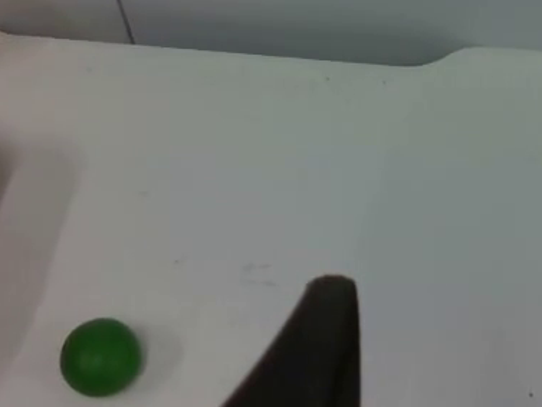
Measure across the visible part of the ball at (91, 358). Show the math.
Real size ≈ 4.7 cm
Opposite edges: (61, 358), (145, 358)
Apparent size = 145 - 61 = 84 px
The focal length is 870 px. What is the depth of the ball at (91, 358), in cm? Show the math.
Depth = focal length × real size / apparent size = 870 × 4.7 / 84 = 48.7 cm
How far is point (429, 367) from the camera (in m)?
0.53
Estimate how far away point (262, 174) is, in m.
0.63
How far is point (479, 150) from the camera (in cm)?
65.0
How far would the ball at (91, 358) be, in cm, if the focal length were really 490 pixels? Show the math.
Depth = focal length × real size / apparent size = 490 × 4.7 / 84 = 27.4 cm
